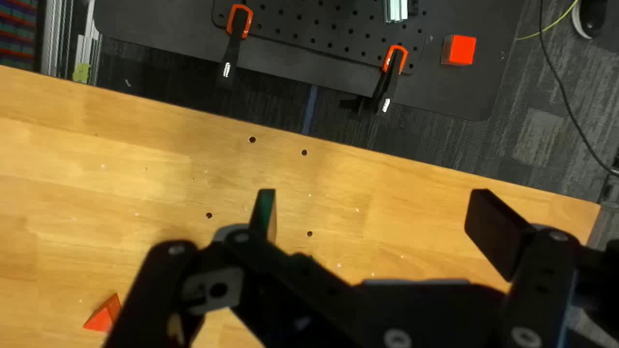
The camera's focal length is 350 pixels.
[request] quick q: the red cube near [459, 49] under 10 in from the cam? Return a boolean.
[reply] false
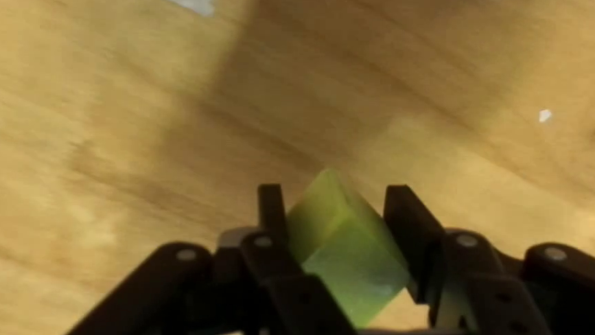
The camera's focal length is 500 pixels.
[request] quick q: the yellow block near [348, 250] under 2 in from the cam? Return a boolean.
[reply] false
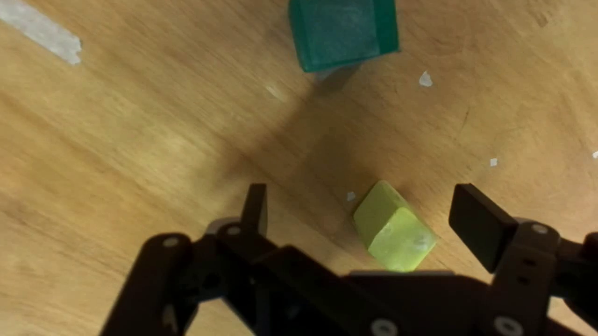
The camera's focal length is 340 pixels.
[request] quick q: the surface at [491, 71] under 10 in from the cam? Return a boolean.
[reply] true
